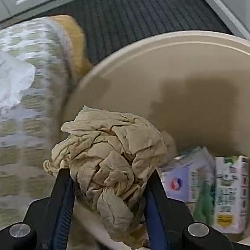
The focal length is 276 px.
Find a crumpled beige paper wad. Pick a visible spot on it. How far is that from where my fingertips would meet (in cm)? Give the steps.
Where the fingertips would meet: at (103, 185), depth ≈ 12.9 cm
Crumpled beige paper wad: at (113, 148), depth ≈ 11.3 cm
Ahead = object depth - fingertip depth = 11.3 - 12.9 = -1.6 cm
Right of the fingertips ≈ 0.4 cm
Down from the fingertips ≈ -2.0 cm
Total distance = sqrt(ahead^2 + right^2 + down^2) = sqrt((-1.6)^2 + 0.4^2 + (-2.0)^2) = 2.6 cm
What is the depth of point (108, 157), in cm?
11.0
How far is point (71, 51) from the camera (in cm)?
32.5
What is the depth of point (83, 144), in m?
0.114
